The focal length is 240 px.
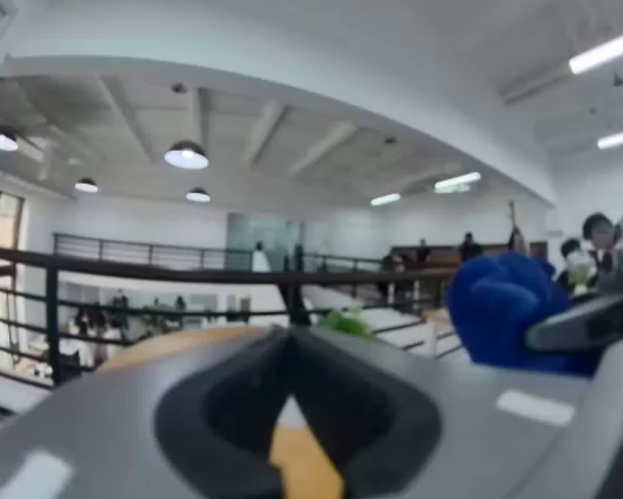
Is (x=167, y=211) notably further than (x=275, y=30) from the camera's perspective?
Yes

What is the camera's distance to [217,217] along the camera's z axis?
20.898 ft

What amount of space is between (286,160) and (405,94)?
4966 millimetres

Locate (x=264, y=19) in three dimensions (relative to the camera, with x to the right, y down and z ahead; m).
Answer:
(-0.297, -1.590, 1.152)

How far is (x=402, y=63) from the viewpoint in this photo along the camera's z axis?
169.9 centimetres

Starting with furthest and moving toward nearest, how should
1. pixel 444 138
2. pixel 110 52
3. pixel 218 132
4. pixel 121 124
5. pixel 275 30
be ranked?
pixel 218 132, pixel 121 124, pixel 444 138, pixel 275 30, pixel 110 52

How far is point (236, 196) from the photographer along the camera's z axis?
21.584 ft

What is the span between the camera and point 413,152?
5.043m

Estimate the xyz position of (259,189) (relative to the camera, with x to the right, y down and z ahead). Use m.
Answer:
(-1.579, -1.837, 6.901)

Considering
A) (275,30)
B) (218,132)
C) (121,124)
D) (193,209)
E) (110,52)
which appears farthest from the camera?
(193,209)

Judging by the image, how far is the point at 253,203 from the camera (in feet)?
22.475

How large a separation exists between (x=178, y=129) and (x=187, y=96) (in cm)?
132.5

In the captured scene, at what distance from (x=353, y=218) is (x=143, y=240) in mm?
6676

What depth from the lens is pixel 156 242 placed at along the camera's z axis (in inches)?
220.47

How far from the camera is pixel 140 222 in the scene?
5.356 m

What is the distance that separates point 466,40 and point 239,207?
637.6 centimetres

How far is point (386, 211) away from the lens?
795.9cm

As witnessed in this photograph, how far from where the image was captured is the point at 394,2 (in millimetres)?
1610

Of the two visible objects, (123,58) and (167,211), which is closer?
(123,58)

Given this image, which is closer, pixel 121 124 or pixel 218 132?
pixel 121 124

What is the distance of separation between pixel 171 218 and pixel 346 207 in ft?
18.310

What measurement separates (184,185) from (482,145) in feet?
21.662

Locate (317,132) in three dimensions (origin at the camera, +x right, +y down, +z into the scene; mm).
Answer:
(171, -2511, 4681)
